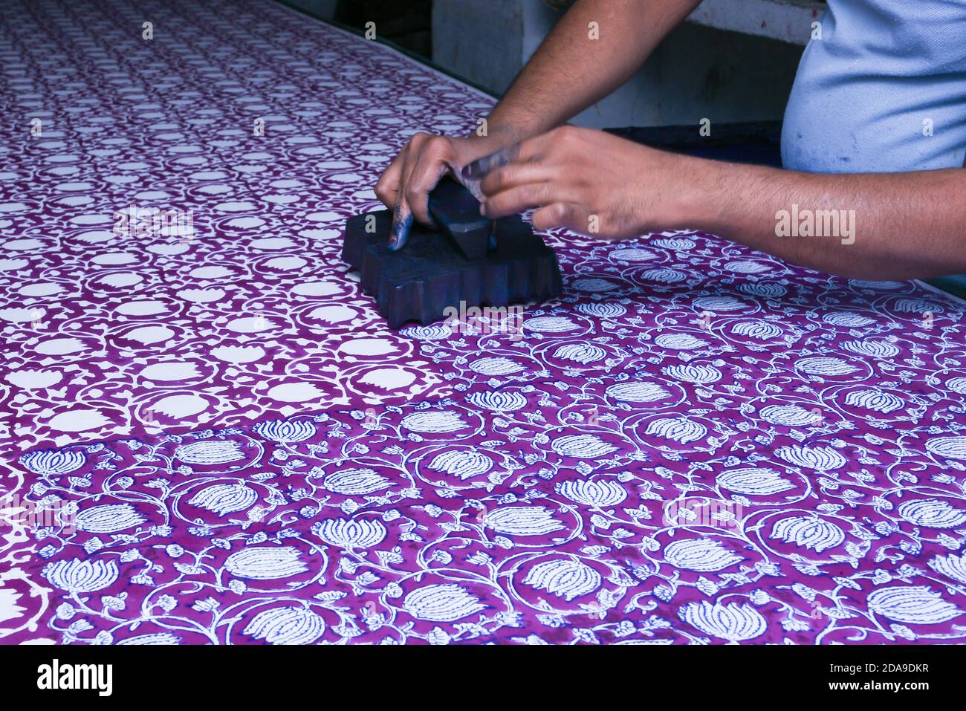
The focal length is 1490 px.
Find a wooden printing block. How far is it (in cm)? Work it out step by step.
Pixel: (448, 270)
Edges: (342, 258), (559, 273)
Span in pixels = sqrt((559 - 342)^2 + (273 - 258)^2) = 218 px
Physical span: about 18.0 cm
Distance = focal length * physical span / span in pixels = 1490 * 18.0 / 218 = 123.0 cm
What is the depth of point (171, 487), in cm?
99.2
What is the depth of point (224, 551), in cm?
93.7
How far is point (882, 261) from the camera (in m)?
1.14
